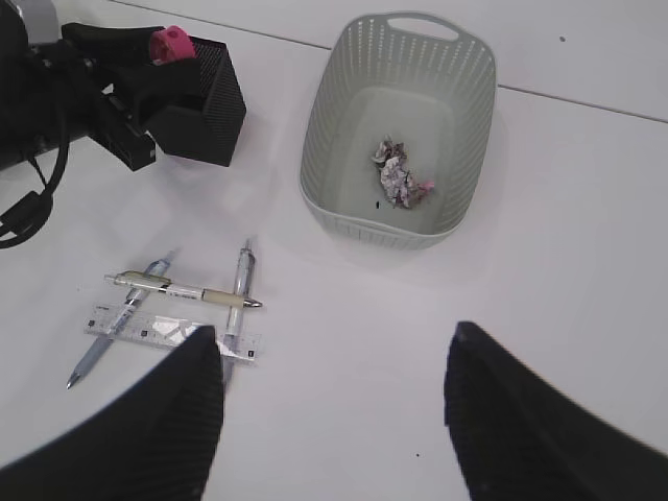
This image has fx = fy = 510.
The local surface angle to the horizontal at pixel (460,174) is 79 degrees.
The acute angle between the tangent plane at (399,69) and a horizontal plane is 80 degrees.
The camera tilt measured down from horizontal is 74 degrees.
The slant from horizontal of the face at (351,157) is 0 degrees.
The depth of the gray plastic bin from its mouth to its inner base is 8.7cm.
